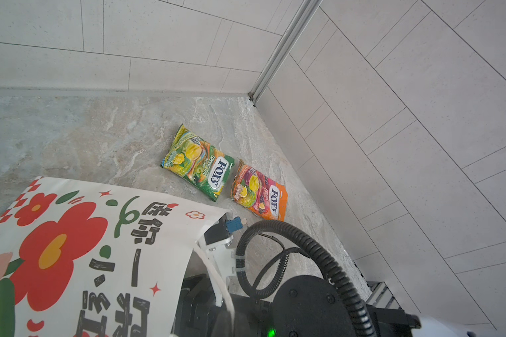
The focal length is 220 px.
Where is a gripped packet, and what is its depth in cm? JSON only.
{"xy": [195, 161], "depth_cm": 53.0}
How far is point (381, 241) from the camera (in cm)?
63.3
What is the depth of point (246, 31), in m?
0.619
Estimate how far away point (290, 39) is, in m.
0.680
